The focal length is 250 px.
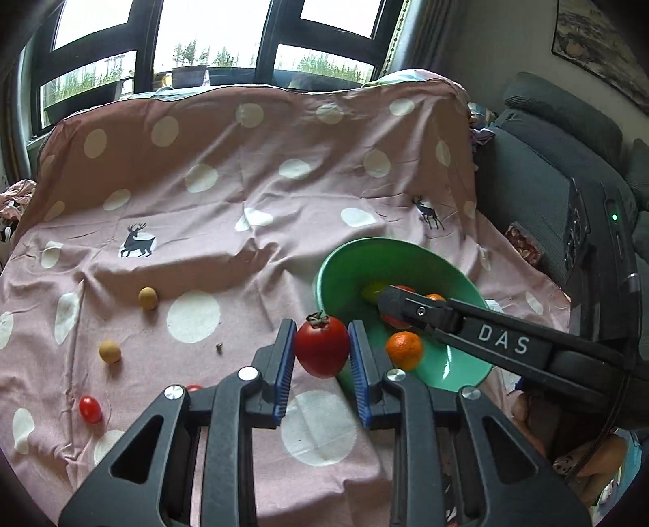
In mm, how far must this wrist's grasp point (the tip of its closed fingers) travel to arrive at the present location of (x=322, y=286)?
97

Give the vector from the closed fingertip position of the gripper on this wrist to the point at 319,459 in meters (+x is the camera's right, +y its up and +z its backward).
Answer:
(-0.004, -0.126, -0.029)

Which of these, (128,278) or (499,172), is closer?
(128,278)

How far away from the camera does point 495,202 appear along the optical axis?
57.5cm

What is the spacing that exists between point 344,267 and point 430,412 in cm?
22.8

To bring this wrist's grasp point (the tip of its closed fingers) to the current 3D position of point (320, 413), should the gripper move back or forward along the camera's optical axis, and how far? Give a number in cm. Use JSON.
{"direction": "forward", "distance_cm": 5.4}

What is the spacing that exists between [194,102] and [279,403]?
0.60 meters

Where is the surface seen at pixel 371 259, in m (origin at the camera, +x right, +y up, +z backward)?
(0.057, 0.007, -0.303)

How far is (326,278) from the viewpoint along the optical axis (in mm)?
248

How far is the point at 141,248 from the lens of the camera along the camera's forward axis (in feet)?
0.98

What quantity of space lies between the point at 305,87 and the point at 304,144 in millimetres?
877

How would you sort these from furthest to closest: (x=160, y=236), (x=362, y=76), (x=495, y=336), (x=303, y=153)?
(x=362, y=76) → (x=303, y=153) → (x=160, y=236) → (x=495, y=336)

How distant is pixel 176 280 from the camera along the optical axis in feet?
0.87

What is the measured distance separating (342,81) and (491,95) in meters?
0.81

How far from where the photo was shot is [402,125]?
53.4 cm

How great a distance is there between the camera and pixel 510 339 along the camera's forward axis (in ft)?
0.21

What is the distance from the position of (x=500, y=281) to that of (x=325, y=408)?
0.48m

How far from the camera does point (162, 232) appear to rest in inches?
13.06

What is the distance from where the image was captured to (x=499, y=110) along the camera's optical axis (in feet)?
2.50

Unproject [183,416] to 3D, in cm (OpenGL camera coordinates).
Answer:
(-4.4, -4.7, -5.7)

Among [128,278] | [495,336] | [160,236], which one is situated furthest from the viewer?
[160,236]

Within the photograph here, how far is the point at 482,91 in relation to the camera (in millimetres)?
792

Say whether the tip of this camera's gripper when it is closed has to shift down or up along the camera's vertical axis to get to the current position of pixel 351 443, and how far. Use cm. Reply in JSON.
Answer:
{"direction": "down", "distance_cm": 10.9}

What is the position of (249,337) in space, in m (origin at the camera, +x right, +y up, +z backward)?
(-0.081, -0.076, -0.248)

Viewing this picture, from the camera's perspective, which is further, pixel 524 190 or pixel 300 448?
pixel 524 190

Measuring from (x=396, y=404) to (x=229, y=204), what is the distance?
0.42 meters

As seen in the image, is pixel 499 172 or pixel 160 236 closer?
pixel 160 236
